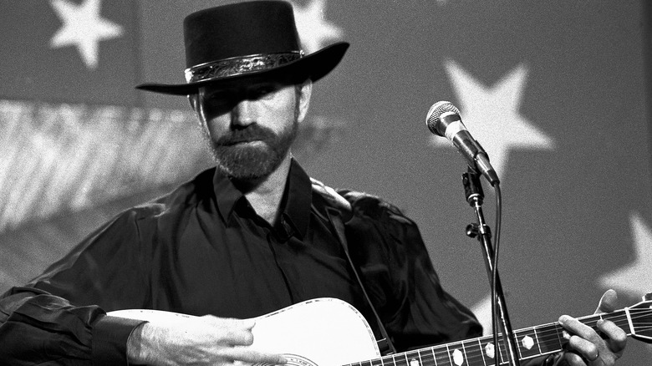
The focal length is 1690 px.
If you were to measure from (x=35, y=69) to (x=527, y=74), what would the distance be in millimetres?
2526

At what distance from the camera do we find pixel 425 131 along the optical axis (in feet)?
27.7

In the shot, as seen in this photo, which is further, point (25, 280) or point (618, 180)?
point (618, 180)

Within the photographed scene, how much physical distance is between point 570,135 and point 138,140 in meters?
2.30

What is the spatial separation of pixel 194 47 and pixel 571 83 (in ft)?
10.7

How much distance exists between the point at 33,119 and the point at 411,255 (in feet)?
6.42

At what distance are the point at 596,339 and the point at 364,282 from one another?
112 cm

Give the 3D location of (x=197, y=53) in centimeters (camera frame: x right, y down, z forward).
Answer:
(-44, -45, 585)

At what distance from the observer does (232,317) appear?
5.57 meters

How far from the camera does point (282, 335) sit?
515cm

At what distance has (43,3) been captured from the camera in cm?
772

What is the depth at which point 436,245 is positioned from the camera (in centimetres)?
843

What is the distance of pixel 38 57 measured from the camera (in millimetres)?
7613

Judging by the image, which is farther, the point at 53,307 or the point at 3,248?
the point at 3,248

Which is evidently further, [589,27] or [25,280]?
[589,27]

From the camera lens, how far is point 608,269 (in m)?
8.65

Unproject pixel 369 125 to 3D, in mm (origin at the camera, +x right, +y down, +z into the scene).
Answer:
(215, -281, 8320)

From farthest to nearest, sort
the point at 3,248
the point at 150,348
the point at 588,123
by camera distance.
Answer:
the point at 588,123 → the point at 3,248 → the point at 150,348

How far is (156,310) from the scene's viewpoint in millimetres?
5437

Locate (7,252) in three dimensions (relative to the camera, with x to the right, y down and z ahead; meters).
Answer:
(-1.35, 0.30, 7.20)

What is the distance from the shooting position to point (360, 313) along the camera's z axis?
5344 millimetres

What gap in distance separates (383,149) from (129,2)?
4.72 feet

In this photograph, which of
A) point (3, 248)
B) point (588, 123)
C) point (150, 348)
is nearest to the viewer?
point (150, 348)
